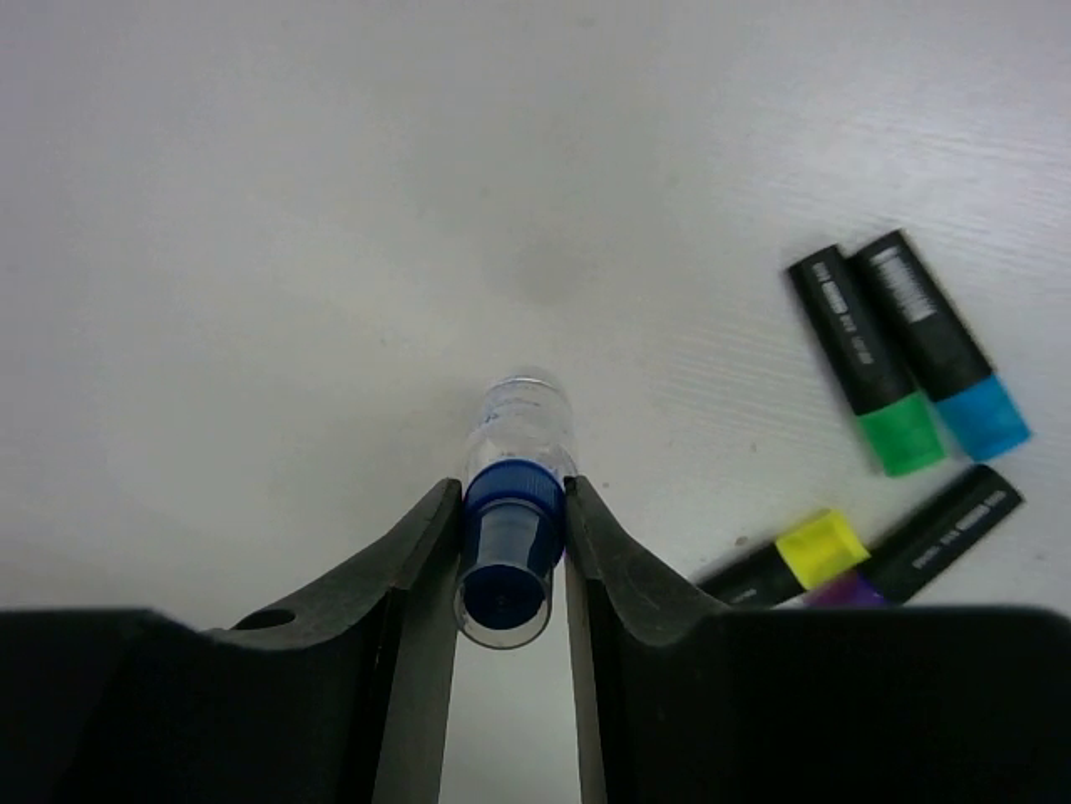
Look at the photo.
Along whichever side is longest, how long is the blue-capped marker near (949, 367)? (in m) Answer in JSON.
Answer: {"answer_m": 0.105}
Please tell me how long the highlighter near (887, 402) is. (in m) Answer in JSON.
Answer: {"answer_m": 0.103}
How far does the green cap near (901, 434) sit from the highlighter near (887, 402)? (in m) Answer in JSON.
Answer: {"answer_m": 0.015}
